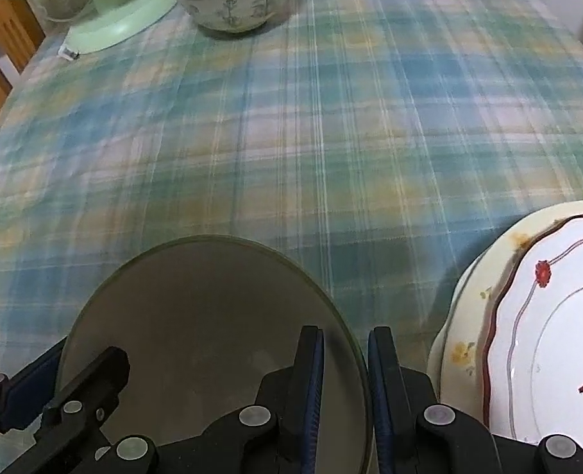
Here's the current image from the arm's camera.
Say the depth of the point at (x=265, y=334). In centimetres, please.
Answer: 13.9 centimetres.
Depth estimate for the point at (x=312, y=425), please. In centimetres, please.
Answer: 7.8 centimetres.
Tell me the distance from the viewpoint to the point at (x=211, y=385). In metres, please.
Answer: 0.152 metres.
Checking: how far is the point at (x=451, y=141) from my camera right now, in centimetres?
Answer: 26.4 centimetres.
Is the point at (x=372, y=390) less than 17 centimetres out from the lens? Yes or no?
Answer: Yes.
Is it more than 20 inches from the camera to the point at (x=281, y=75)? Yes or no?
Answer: No.
